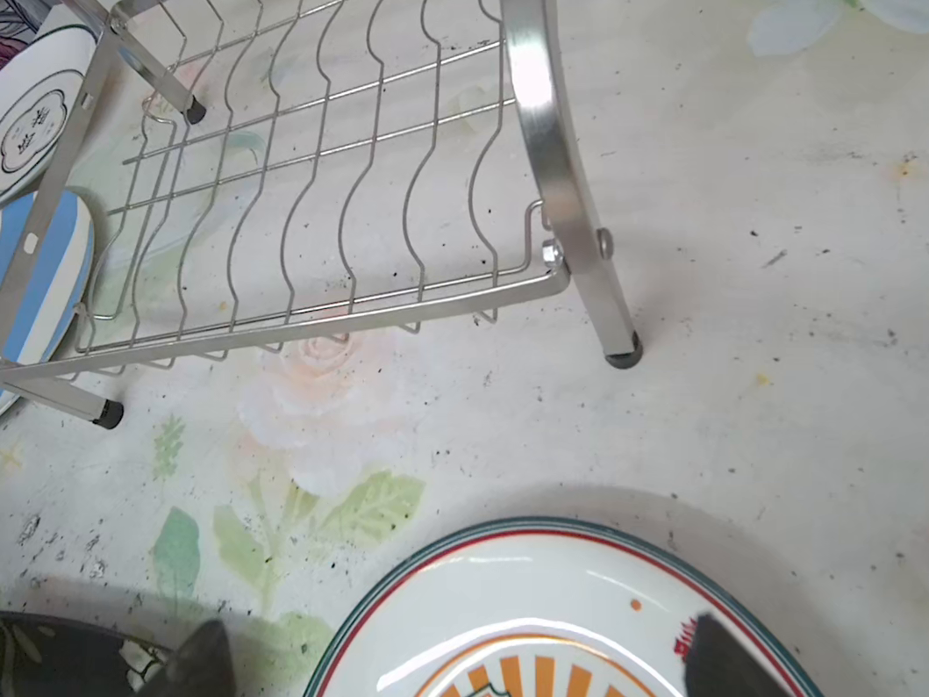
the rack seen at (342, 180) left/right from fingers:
0.075 metres left
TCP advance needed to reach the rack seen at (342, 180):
0.299 metres
